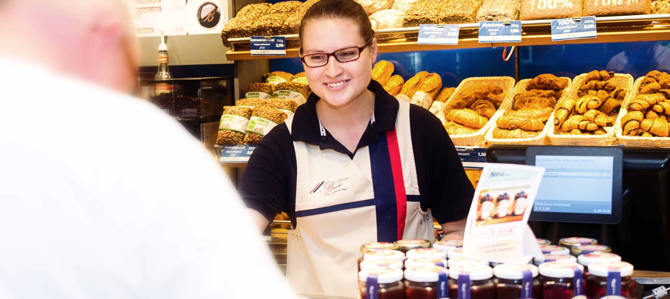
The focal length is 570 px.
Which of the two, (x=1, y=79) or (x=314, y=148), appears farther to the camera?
(x=314, y=148)

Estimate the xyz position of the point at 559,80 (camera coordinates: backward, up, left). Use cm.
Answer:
(-295, 36, -116)

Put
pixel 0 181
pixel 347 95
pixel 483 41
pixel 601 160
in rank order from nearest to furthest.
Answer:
1. pixel 0 181
2. pixel 601 160
3. pixel 347 95
4. pixel 483 41

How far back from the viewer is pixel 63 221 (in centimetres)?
40

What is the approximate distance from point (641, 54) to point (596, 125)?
26.6 inches

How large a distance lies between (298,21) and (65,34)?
8.59ft

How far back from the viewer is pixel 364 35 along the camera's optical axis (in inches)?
73.5

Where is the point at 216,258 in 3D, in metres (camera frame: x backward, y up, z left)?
(-0.42, -0.08, 0.09)

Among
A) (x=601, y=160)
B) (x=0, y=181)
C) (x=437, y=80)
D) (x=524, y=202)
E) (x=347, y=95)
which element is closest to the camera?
(x=0, y=181)

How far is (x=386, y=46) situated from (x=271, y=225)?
3.72 feet

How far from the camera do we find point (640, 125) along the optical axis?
2512 millimetres

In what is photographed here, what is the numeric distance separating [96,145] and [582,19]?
7.78 ft

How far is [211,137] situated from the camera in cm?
326

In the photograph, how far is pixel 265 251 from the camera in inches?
17.7

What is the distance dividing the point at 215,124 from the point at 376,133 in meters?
1.62

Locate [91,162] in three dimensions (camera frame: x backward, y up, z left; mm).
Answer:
(-404, -9, 171)

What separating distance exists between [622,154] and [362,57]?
2.77ft

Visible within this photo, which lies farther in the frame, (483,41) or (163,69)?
(163,69)

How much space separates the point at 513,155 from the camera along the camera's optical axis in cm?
140

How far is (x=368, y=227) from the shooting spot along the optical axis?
6.07 ft

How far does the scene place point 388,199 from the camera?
1854 mm

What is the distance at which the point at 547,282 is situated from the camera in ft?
3.31

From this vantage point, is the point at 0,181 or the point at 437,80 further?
the point at 437,80
